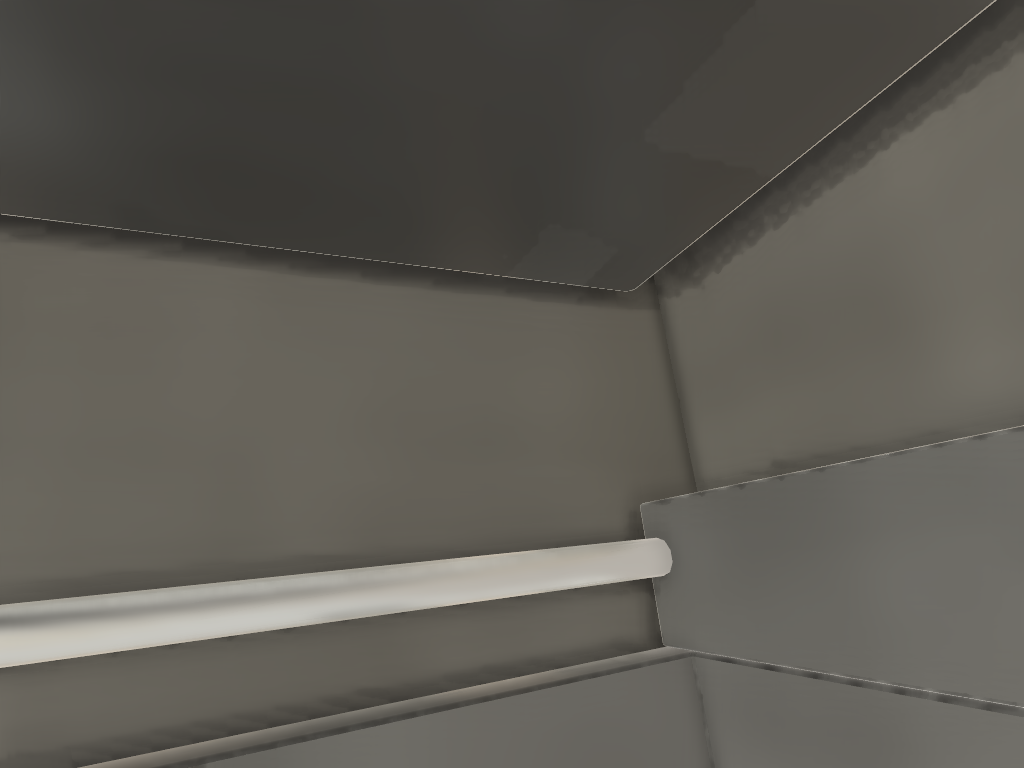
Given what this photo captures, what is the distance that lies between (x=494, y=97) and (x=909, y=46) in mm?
76

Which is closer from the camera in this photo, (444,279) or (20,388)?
(20,388)

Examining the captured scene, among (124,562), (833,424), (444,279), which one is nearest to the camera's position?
(124,562)

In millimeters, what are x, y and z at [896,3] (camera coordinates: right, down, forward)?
(64, -63, 88)

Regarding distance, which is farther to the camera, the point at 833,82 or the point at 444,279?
the point at 444,279

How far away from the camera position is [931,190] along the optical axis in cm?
12.0

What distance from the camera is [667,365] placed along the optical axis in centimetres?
19.7

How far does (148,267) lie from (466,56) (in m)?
0.102

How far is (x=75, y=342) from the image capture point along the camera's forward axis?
12.6 cm

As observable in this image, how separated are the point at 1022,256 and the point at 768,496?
0.223 feet

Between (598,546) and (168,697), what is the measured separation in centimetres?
10.1

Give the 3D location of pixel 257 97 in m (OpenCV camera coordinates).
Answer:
(-0.045, -0.050, 0.093)

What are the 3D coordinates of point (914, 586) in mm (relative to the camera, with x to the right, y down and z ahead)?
(67, 34, 88)

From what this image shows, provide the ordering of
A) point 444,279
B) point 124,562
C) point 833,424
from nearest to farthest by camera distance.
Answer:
1. point 124,562
2. point 833,424
3. point 444,279

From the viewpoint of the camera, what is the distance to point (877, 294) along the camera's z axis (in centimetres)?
13.0

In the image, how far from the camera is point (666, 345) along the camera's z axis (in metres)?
0.200

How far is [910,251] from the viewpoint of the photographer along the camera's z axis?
0.405 feet

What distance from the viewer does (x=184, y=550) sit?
121 millimetres

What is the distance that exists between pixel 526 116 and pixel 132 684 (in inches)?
5.54

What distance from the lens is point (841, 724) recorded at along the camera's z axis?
98mm

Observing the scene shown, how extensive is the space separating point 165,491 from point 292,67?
9.6 centimetres

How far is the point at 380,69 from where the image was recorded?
9.0 cm

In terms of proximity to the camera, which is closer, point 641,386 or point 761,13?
point 761,13
